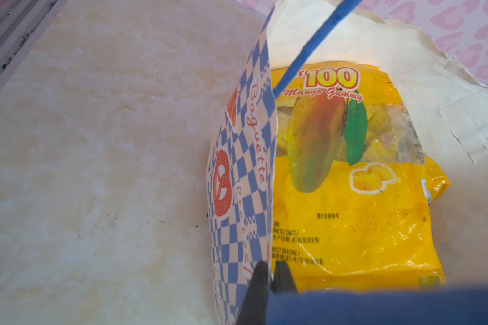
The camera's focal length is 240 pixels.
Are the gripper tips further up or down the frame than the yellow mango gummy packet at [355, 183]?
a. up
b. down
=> b. down
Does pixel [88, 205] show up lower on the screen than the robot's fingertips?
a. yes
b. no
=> b. no
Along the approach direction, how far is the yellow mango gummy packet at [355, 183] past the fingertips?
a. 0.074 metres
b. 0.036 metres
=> a. 0.074 metres
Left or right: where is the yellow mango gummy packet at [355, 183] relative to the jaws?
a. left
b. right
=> b. right
